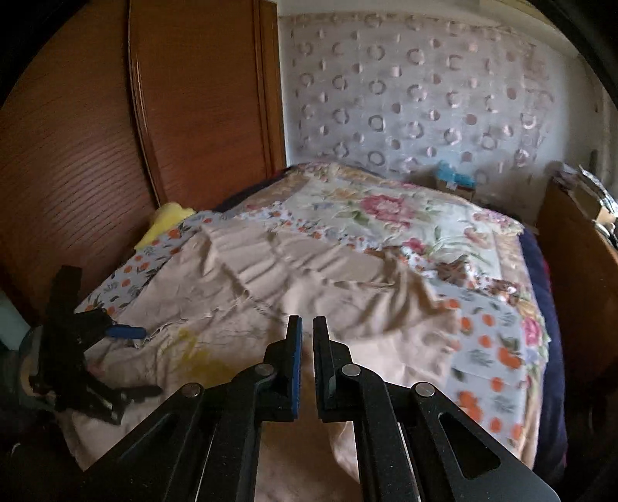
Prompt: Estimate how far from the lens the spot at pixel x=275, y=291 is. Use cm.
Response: I'd estimate 32.5 centimetres.

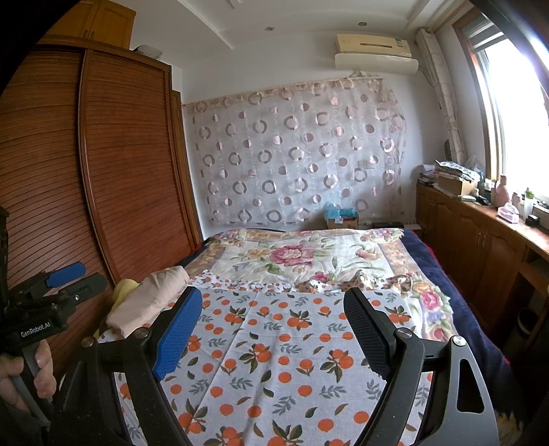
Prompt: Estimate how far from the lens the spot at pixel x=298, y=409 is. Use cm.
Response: I'd estimate 24.9 centimetres.

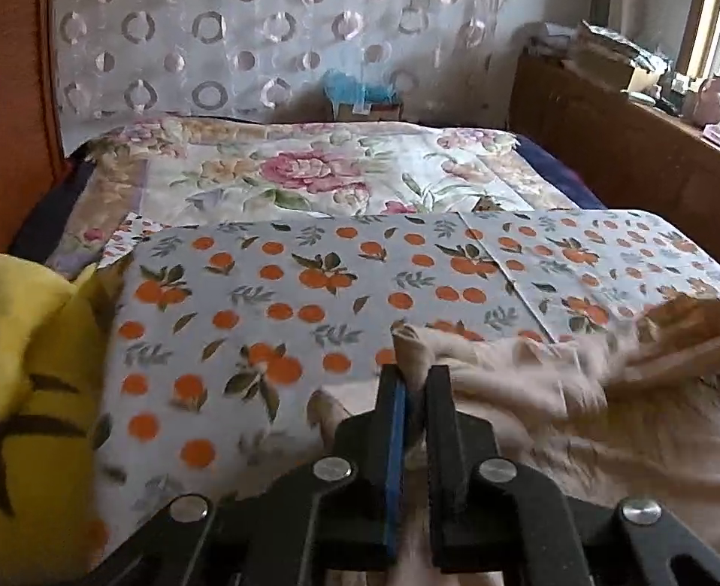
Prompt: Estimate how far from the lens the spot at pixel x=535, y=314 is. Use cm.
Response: I'd estimate 37.3 centimetres.

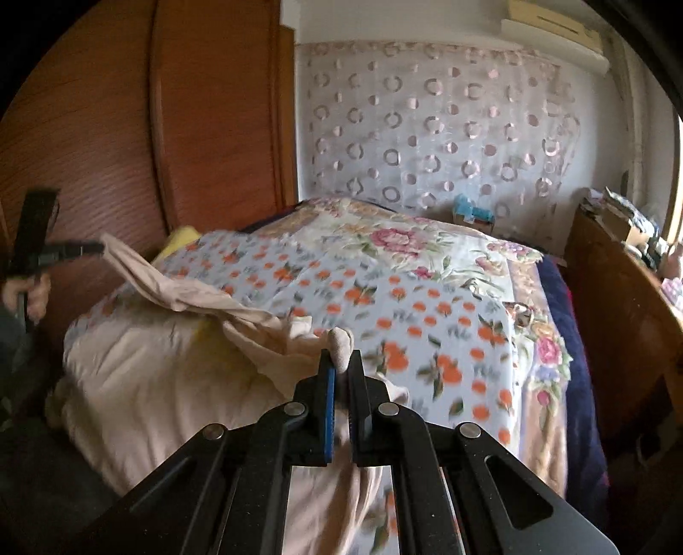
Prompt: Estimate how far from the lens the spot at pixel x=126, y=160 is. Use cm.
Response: I'd estimate 63.3 centimetres.

